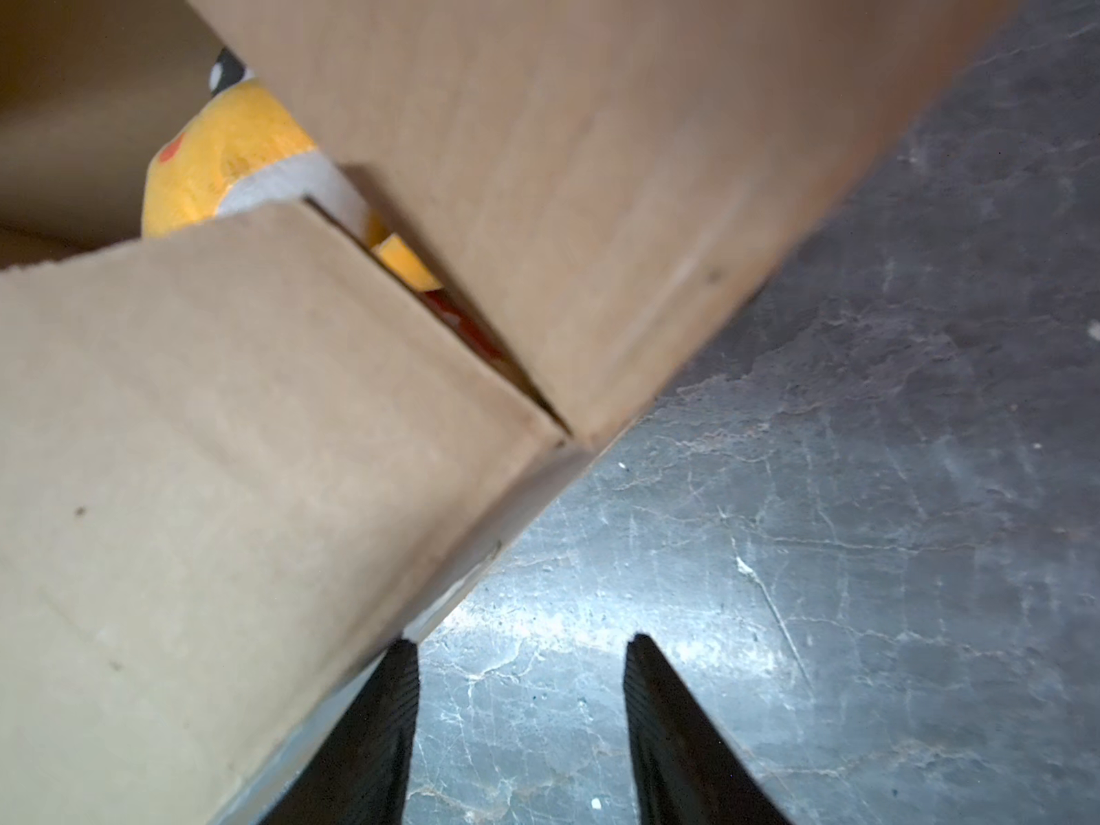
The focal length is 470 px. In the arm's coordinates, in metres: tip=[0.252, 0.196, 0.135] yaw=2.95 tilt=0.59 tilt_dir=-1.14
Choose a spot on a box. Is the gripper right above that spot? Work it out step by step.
Box: pixel (204, 471)
Spot straight below the gripper: (609, 518)
Error right in the picture ≈ -0.030 m
Error up in the picture ≈ 0.041 m
Picture right, in the arm's axes = (cos(yaw), sin(yaw)) = (cos(2.95), sin(2.95)) = (-0.982, 0.190)
Picture up, in the arm's axes = (-sin(yaw), cos(yaw)) = (-0.190, -0.982)
Move = error right × picture right + error up × picture up = -0.030 × (-0.982, 0.190) + 0.041 × (-0.190, -0.982) = (0.022, -0.046) m
Goal = tip + move = (0.252, 0.196) + (0.022, -0.046) = (0.274, 0.150) m
Length of the move = √(0.022² + (-0.046)²) = 0.051 m
Lined up (within 0.02 m)? 0.051 ≥ 0.02, so no
